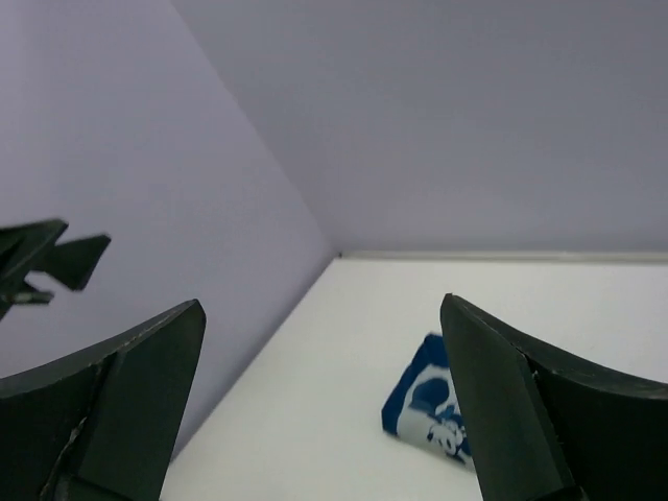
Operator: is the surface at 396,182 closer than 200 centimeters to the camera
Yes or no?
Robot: yes
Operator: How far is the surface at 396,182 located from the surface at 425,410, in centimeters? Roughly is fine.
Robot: 47 centimeters
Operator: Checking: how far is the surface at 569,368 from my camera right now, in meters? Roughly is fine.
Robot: 0.08 meters
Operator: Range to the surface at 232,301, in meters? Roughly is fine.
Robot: 0.99 meters
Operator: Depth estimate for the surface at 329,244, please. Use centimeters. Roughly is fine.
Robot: 122 centimeters
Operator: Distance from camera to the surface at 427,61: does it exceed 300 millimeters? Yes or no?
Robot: yes
